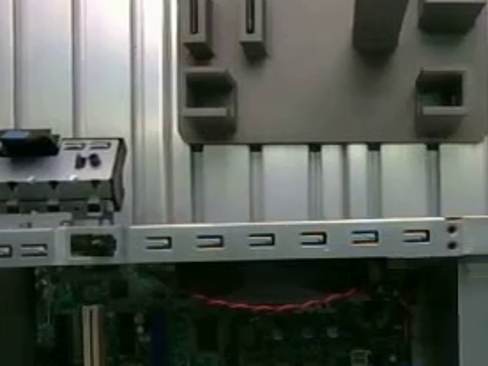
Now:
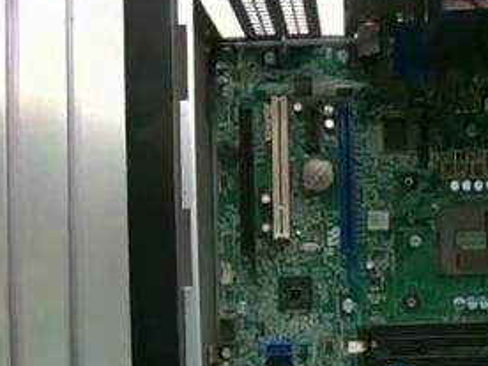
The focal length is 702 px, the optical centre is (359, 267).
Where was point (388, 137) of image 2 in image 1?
[200, 337]
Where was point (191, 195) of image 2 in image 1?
out of view
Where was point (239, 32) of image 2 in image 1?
hidden
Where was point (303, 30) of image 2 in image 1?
hidden
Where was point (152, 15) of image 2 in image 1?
out of view
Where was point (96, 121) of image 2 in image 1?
out of view
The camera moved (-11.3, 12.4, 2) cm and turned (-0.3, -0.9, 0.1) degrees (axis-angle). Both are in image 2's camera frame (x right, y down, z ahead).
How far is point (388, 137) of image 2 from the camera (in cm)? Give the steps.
Same point in image 1: (200, 337)
Lens distortion: small
Without the rotation = (200, 337) rotated by (0.3, 0.9, -0.1) degrees = (212, 333)
Disparity in y = 333 - 137 = 196 px
Pixels from centre = 333 - 267 = 66 px
Depth = (focal length × move down - pixels from centre × move ahead) / disparity = (702 × 12.4 - 66 × 2) / 196 = (8704.8 - 132) / 196 = 8572.8 / 196 = 43.7 cm
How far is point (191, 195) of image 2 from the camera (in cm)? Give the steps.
Same point in image 1: out of view, so can't triangulate
Depth ≈ 28.4 cm
